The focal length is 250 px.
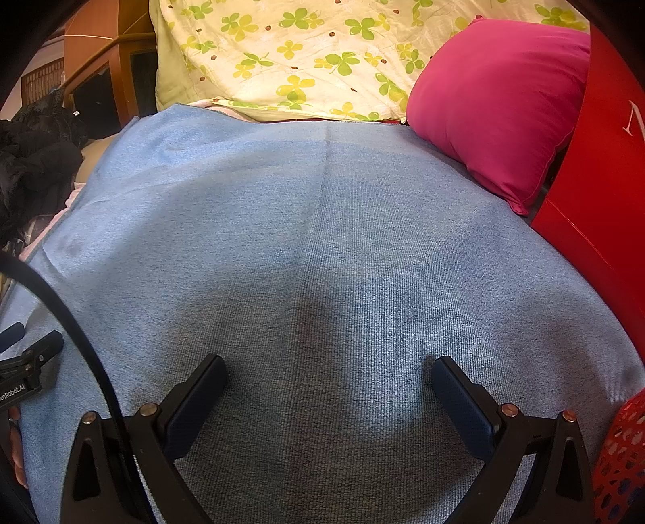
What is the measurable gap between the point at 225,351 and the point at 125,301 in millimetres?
96

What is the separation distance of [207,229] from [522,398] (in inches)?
9.38

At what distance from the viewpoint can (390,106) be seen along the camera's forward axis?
1.698 ft

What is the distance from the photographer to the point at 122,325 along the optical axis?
0.119 m

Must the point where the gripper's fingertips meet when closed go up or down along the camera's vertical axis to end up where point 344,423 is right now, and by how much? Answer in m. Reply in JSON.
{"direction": "down", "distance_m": 0.020}

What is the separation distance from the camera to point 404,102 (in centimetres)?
51.3

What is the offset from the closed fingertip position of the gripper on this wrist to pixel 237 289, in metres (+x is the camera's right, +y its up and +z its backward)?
(-0.052, 0.034, -0.007)

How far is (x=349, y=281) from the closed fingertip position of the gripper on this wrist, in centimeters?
4.0

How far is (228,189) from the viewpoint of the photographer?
0.220 metres

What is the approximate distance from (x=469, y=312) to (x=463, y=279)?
0.024m

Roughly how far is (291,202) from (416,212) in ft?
0.331

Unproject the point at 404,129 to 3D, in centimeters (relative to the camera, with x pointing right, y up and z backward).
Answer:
(16.0, 31.9, -42.0)

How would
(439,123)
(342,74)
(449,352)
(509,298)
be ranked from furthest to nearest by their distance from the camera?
(342,74), (439,123), (509,298), (449,352)

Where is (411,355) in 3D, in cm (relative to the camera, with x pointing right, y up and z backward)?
(4.0, -3.3, -10.8)

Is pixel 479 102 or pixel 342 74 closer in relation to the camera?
pixel 479 102

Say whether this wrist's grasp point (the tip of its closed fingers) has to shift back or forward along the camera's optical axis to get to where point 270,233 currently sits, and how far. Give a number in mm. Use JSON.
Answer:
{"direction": "forward", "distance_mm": 38}

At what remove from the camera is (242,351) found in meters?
0.111

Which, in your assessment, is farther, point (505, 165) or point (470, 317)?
point (505, 165)

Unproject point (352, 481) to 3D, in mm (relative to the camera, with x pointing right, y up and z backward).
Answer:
(10, -76, -73)

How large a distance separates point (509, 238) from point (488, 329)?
0.363 ft

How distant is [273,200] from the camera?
197 millimetres

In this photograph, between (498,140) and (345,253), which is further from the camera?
(498,140)

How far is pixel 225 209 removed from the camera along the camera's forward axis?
0.637 feet

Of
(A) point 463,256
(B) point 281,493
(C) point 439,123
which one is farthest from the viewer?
(C) point 439,123

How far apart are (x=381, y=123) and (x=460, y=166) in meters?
0.255

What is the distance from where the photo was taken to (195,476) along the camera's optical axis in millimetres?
70

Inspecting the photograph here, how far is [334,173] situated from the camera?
22.7cm
